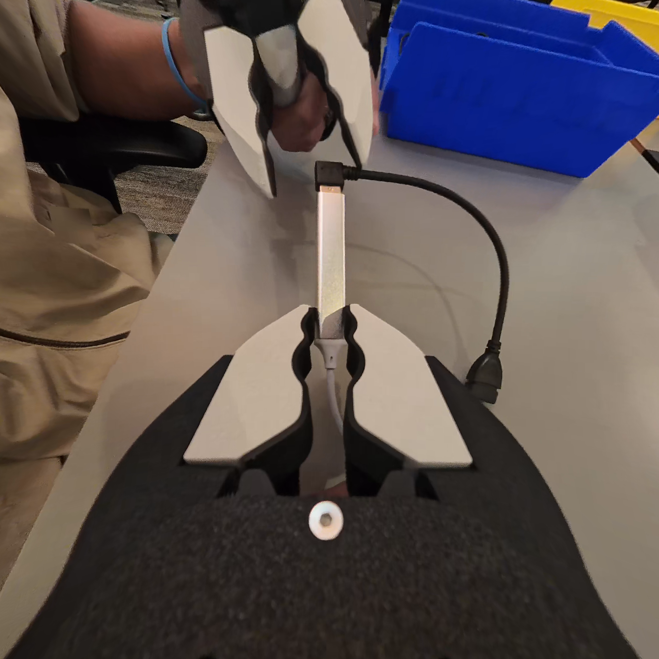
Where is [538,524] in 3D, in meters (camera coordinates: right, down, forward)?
(0.040, 0.037, 0.052)

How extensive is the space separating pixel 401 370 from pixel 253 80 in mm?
181

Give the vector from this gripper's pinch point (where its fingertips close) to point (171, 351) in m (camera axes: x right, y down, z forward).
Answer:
(-0.102, 0.024, 0.035)

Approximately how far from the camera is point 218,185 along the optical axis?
264 mm

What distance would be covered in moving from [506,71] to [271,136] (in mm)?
246

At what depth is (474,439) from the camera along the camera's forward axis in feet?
0.22

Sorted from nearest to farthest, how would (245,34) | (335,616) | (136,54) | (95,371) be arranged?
1. (335,616)
2. (245,34)
3. (95,371)
4. (136,54)

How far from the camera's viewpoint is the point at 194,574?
0.140 feet

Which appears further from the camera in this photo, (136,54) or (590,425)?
(136,54)

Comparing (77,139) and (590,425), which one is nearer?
(590,425)

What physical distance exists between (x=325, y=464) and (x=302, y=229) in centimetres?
19.2

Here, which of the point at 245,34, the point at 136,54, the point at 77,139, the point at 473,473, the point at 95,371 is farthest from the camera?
the point at 77,139

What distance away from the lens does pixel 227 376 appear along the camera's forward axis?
0.09 meters

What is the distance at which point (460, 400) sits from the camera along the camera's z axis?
78 mm

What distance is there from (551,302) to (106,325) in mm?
412

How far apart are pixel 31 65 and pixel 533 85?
0.48 meters

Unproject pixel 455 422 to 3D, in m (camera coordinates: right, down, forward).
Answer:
(0.033, 0.024, 0.072)

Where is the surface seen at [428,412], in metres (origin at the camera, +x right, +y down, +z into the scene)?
(0.027, 0.022, 0.074)

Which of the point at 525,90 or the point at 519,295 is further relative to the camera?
the point at 525,90

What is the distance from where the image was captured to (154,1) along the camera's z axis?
2455 mm

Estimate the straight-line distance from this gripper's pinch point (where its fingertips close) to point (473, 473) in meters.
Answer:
0.10

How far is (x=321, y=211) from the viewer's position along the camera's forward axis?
0.15 m

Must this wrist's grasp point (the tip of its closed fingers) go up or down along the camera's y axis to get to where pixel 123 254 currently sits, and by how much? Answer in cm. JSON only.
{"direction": "up", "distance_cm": 7.7}

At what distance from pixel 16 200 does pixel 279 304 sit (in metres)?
0.22

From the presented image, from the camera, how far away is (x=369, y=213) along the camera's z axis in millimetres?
272

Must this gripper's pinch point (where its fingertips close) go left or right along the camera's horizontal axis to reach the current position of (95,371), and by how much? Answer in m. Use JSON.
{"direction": "left", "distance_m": 0.201}

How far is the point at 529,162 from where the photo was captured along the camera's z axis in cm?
34.9
